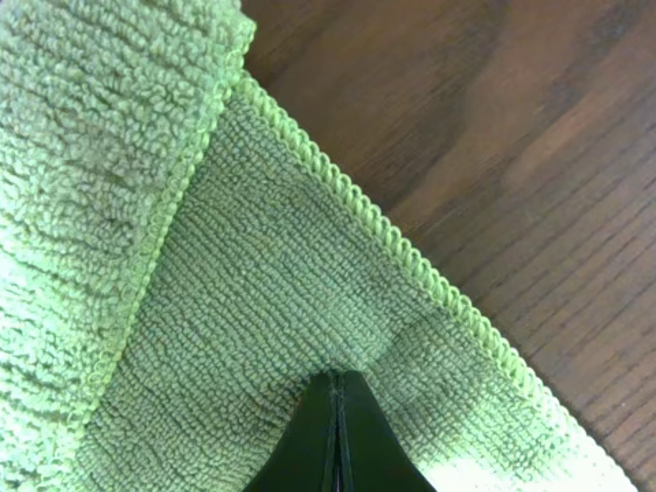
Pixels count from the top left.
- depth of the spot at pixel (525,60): 9.6 centimetres
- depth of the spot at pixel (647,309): 9.8 centimetres
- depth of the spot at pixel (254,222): 9.4 centimetres
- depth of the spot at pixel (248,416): 9.6 centimetres
